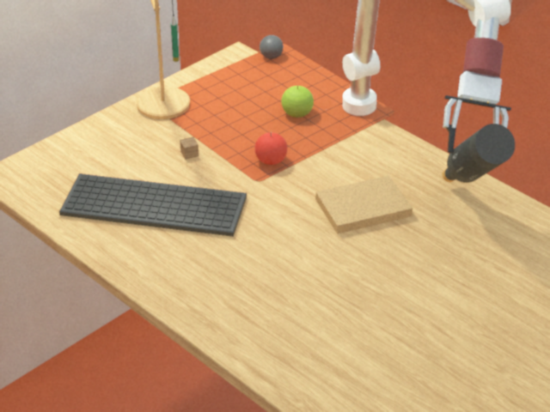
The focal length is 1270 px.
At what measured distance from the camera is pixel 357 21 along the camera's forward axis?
268.5cm

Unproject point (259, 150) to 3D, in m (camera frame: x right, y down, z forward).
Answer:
(-0.033, -0.116, 2.645)

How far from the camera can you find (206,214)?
2.527 metres

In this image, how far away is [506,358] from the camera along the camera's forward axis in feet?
7.311

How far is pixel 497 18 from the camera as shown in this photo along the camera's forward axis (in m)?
2.500

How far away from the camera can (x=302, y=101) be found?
2.774 m

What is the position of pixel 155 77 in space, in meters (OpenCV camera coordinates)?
(-0.308, -0.333, 3.281)

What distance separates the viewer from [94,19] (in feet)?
9.960

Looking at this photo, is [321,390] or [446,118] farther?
[446,118]

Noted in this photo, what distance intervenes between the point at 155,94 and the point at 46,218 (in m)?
0.467

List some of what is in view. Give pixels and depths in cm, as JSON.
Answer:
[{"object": "ball", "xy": [271, 46], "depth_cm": 297.0}, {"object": "marker", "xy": [174, 39], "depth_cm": 258.1}]

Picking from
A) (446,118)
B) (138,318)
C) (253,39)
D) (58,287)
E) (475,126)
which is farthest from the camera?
(253,39)

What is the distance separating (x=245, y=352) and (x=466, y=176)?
562 mm

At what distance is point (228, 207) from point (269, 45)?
1.890 feet

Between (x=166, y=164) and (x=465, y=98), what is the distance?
0.649 m

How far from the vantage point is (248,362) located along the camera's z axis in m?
2.221

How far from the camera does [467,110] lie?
4.437 m

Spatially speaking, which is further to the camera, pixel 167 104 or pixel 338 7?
pixel 338 7
